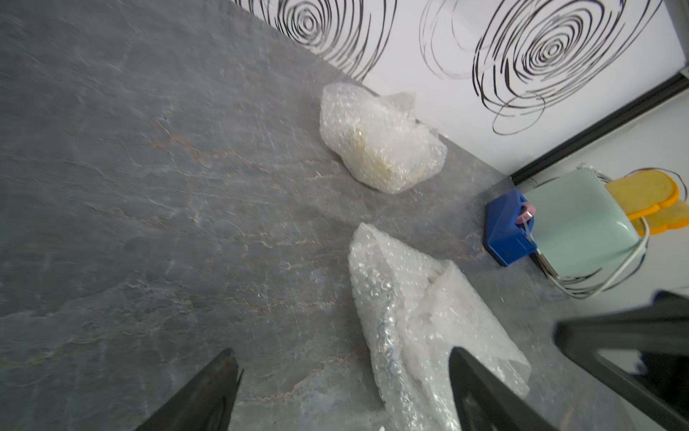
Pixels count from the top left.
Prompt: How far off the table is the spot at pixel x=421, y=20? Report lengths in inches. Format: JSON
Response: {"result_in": 4.8}

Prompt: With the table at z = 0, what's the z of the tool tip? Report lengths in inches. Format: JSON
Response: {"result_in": 4.7}

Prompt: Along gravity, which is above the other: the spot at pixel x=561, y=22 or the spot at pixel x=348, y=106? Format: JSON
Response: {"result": "spot at pixel x=561, y=22"}

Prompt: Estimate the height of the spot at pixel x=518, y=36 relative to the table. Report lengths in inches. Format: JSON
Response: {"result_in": 7.9}

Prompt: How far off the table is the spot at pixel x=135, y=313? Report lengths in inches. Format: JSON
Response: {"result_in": 0.0}

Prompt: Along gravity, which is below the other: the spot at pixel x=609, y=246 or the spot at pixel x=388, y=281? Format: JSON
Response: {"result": "spot at pixel x=388, y=281"}

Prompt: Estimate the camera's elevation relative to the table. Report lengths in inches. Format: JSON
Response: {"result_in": 8.3}

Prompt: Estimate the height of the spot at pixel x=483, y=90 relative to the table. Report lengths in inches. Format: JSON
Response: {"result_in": 4.1}

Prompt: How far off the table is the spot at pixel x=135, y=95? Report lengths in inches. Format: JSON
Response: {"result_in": 0.0}

